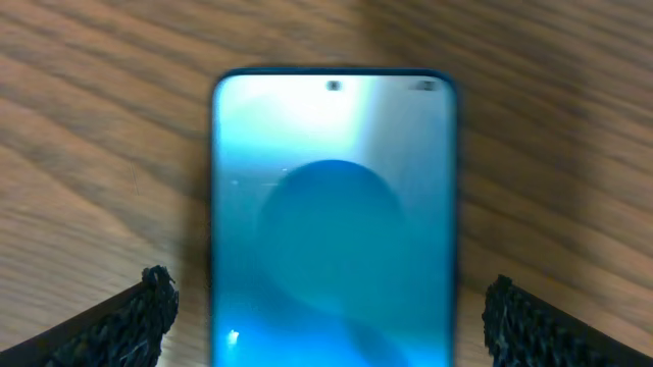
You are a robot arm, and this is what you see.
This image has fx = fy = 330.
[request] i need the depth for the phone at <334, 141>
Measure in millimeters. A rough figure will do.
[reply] From the viewpoint of this photo, the phone at <334, 141> is 101 millimeters away.
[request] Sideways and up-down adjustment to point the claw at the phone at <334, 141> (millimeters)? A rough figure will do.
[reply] The sideways and vertical offset from the gripper's axis to the phone at <334, 141> is 2 millimeters to the right and 39 millimeters up.
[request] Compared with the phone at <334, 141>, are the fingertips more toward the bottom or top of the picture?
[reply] The fingertips are closer to the bottom edge than the phone at <334, 141>.
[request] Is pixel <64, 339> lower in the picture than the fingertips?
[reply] Yes.
